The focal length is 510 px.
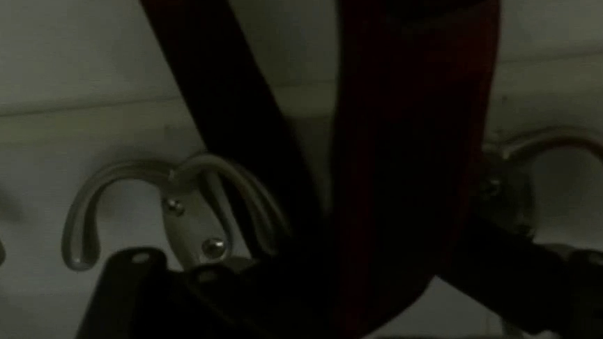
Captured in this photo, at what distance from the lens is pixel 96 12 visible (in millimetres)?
152

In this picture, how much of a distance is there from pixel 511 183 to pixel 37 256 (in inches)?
6.28

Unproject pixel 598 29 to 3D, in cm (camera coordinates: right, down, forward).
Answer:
(8.2, -3.9, 14.3)

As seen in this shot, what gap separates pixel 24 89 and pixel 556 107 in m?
0.163

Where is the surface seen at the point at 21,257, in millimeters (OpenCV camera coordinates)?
(-100, 32, 182)

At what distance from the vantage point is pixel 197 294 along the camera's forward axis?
0.106 meters

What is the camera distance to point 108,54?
0.159m

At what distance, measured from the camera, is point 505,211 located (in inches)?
5.87

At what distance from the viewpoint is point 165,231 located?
6.56 inches

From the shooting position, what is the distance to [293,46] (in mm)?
151

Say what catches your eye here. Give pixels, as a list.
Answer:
- brown strap [415,88]

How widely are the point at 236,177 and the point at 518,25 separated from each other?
0.090m

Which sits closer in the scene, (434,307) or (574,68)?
(574,68)

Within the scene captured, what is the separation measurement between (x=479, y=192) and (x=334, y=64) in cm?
5.6

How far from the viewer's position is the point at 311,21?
0.147 meters

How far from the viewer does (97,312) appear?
0.098 meters

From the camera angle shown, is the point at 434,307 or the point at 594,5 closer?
the point at 594,5
